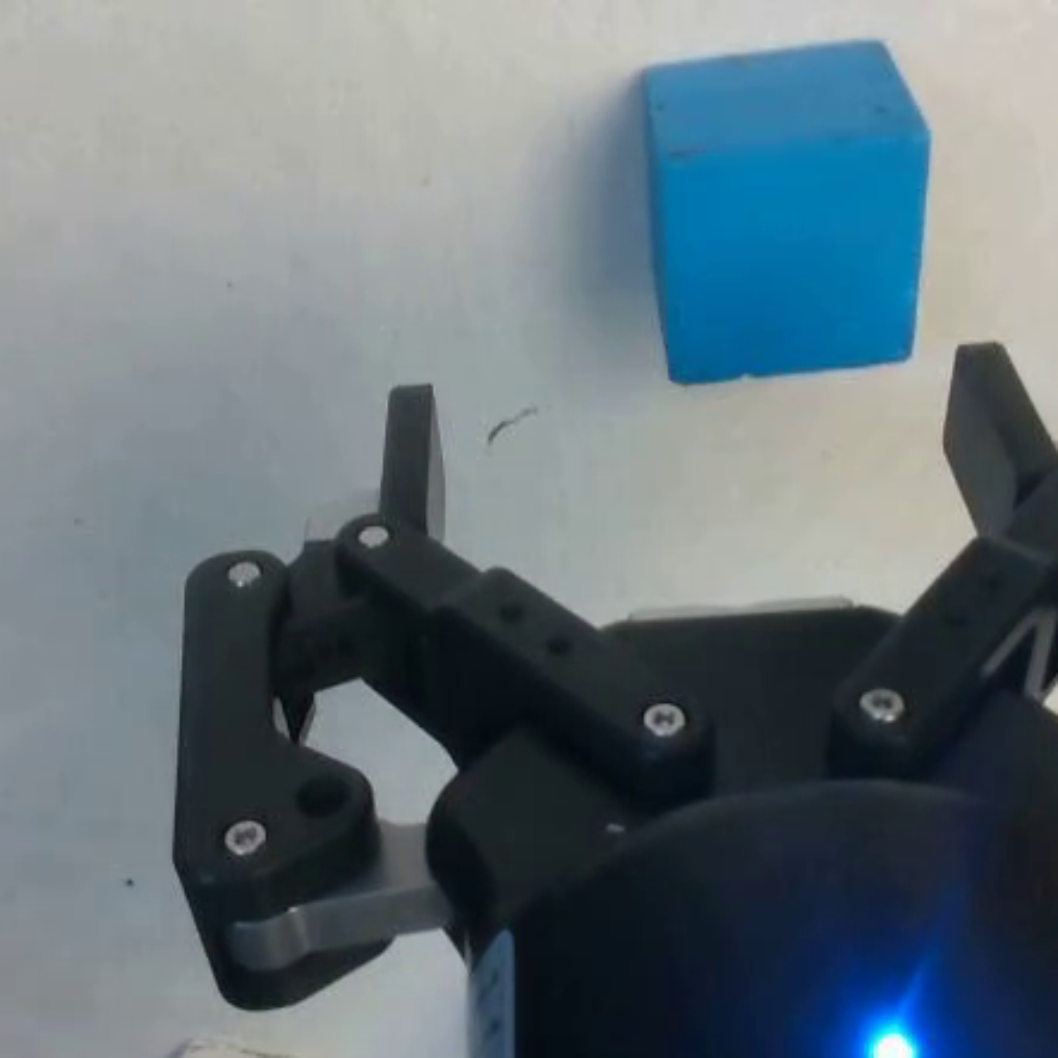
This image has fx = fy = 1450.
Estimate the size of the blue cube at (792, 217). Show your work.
Actual span ~ 6.9 cm
Opposite edges: (776, 50), (808, 372)
Span in the image = sqrt((808 - 776)**2 + (372 - 50)**2) = 324 px
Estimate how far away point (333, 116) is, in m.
0.319
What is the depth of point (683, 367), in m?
0.299
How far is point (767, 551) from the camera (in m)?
0.391
